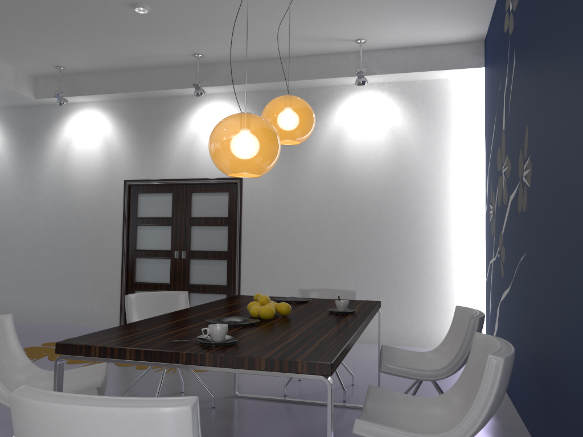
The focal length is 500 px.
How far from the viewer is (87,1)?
4.86 meters

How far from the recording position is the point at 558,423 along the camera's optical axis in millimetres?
2535

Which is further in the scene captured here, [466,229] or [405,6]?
[466,229]

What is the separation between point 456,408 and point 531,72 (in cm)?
217

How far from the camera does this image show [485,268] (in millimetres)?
5817

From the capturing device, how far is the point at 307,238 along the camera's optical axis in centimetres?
637

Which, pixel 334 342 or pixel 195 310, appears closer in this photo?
pixel 334 342

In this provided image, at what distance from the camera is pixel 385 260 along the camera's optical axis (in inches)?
240

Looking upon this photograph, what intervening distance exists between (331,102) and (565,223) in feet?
14.1

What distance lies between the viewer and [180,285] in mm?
6801

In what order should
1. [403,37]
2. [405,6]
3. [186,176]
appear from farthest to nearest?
[186,176]
[403,37]
[405,6]

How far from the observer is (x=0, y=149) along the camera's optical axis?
7.65 metres

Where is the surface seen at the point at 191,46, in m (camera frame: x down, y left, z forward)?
(-2.03, 1.18, 5.94)

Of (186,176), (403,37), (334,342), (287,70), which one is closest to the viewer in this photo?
(334,342)

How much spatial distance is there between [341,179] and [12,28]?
4070mm

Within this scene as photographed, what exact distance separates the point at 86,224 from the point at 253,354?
605 cm

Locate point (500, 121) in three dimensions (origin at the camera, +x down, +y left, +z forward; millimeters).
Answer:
(-864, -1858, 4496)

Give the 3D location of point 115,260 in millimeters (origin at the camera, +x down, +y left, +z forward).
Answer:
(592, 2451, 7046)

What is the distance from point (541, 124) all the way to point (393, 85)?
11.4 feet

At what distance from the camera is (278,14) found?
5.08 metres

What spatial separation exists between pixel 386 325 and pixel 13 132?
6.12 meters

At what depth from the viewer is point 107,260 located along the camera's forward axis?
7.08 meters

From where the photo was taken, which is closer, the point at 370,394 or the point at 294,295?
the point at 370,394
